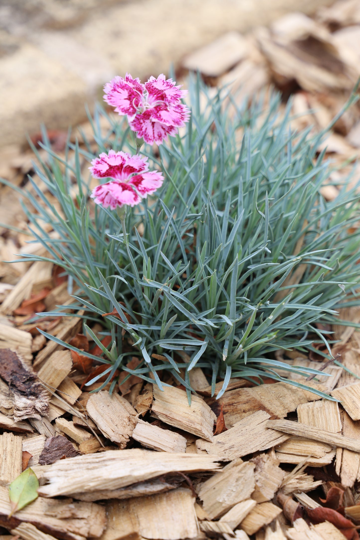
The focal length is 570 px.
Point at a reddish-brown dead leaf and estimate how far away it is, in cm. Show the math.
Pixel: (332, 519)
Opposite edges: (306, 508), (353, 529)
Span in the image = √((353 − 306)² + (529 − 508)²) = 51 px
True span ≈ 2.6 cm
Depth = focal length × true span ÷ span in the image = 570 × 2.6 ÷ 51 = 29.1 cm
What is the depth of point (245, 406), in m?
0.327
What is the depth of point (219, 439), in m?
0.311
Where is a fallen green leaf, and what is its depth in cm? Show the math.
Pixel: (23, 490)
Opposite edges: (10, 516), (32, 470)
Span in the image = √((32 − 10)² + (516 − 470)²) = 51 px
True span ≈ 2.5 cm
Depth = focal length × true span ÷ span in the image = 570 × 2.5 ÷ 51 = 27.9 cm
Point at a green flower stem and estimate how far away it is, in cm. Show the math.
Pixel: (122, 220)
Opposite edges: (120, 206), (126, 245)
Span in the image = √((126 − 120)² + (245 − 206)²) = 39 px
True span ≈ 1.9 cm
Depth = focal length × true span ÷ span in the image = 570 × 1.9 ÷ 39 = 27.8 cm
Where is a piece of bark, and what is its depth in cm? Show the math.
Pixel: (118, 469)
Opposite edges: (47, 479), (252, 466)
Span in the image = √((252 − 47)² + (479 − 466)²) = 205 px
True span ≈ 10.1 cm
Depth = focal length × true span ÷ span in the image = 570 × 10.1 ÷ 205 = 28.1 cm
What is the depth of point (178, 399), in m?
0.323
